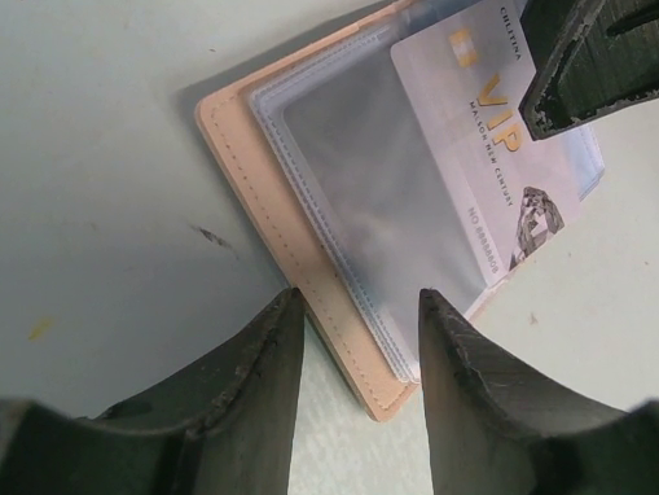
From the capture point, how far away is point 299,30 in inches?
6.19

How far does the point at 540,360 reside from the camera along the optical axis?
0.216 metres

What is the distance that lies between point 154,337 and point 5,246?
0.037 meters

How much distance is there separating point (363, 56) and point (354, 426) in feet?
0.356

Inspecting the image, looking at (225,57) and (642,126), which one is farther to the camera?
(642,126)

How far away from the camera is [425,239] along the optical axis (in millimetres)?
169

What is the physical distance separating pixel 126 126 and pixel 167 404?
77 millimetres

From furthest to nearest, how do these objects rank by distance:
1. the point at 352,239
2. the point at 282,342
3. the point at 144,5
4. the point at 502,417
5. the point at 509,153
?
1. the point at 509,153
2. the point at 352,239
3. the point at 144,5
4. the point at 282,342
5. the point at 502,417

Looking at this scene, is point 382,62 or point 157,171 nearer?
point 157,171

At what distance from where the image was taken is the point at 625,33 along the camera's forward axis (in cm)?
14.6

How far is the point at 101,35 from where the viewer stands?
12.9cm

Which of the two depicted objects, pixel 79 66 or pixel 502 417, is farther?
pixel 79 66

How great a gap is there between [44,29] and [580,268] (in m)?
0.210

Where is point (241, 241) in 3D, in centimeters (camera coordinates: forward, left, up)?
(14.7, 2.3, 0.2)

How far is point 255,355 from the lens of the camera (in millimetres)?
99

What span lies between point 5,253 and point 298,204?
0.067m

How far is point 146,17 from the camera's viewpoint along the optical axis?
134 millimetres

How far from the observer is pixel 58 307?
0.405ft

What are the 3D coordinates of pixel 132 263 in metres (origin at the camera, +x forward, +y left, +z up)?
(0.132, 0.045, -0.004)

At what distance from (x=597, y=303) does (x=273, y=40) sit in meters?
0.180

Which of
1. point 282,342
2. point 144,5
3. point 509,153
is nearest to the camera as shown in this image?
point 282,342

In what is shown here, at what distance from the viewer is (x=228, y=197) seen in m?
0.145

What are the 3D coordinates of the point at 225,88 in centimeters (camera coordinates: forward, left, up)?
(13.9, 2.5, 3.9)
